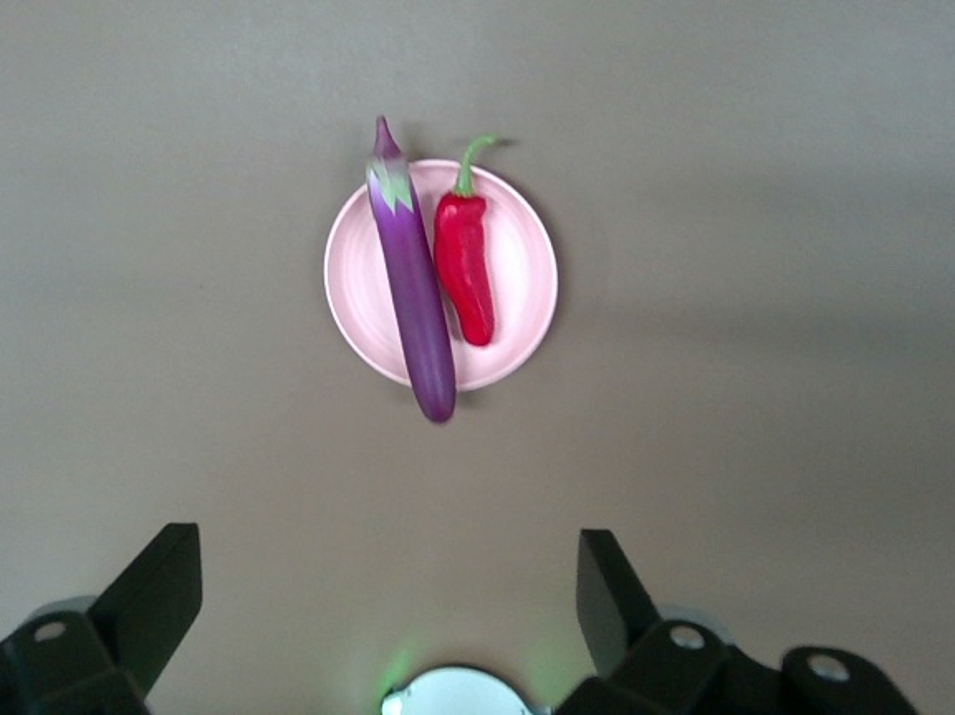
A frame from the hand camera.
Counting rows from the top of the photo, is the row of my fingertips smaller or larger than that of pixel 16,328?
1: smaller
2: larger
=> 2
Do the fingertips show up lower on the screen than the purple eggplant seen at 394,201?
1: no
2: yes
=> 2
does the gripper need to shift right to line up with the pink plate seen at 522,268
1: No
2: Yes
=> 2
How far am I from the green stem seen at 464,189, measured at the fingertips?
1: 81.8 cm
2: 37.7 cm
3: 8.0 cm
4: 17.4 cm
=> 2
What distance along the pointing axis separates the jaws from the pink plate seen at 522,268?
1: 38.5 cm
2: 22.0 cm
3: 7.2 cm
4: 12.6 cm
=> 1
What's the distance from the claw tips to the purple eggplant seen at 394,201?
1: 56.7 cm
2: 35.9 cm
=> 2
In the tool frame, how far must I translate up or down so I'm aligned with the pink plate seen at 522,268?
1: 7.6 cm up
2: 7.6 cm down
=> 1
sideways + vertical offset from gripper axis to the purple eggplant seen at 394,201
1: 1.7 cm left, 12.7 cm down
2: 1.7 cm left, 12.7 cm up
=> 2
